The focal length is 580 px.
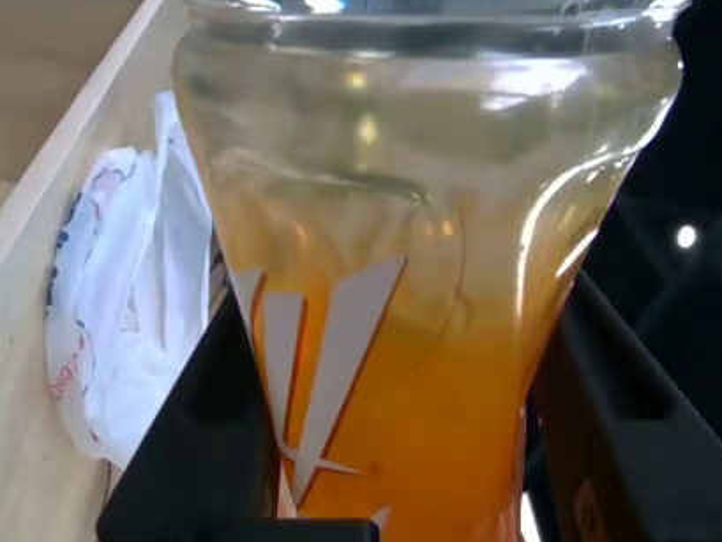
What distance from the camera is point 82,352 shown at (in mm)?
408

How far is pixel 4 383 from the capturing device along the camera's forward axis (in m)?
0.340

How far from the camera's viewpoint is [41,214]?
0.377 meters

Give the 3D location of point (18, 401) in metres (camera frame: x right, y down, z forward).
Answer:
(-0.218, 0.083, 0.366)

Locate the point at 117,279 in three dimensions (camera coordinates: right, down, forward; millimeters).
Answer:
(-184, 7, 436)

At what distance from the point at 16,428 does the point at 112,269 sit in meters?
0.126

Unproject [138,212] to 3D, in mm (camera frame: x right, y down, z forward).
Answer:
(-183, -48, 474)

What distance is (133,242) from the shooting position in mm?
460

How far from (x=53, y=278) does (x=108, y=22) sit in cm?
67.0

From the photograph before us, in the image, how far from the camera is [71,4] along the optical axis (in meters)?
0.891

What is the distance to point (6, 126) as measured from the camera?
3.312 feet

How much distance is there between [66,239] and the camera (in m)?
0.414

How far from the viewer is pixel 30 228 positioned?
0.359 metres

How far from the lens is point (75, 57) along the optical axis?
0.941m
